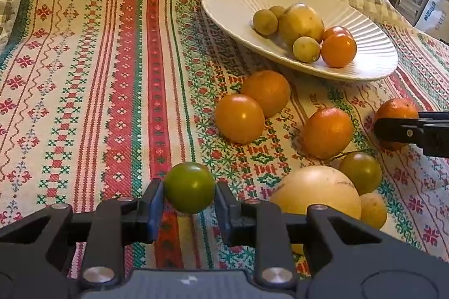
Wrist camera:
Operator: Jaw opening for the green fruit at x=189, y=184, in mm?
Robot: 25 mm
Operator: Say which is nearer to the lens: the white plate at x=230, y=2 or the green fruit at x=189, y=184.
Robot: the green fruit
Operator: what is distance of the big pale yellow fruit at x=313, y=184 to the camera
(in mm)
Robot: 145 mm
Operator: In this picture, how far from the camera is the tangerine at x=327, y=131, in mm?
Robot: 189 mm
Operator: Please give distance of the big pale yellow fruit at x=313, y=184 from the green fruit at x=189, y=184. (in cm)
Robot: 6 cm
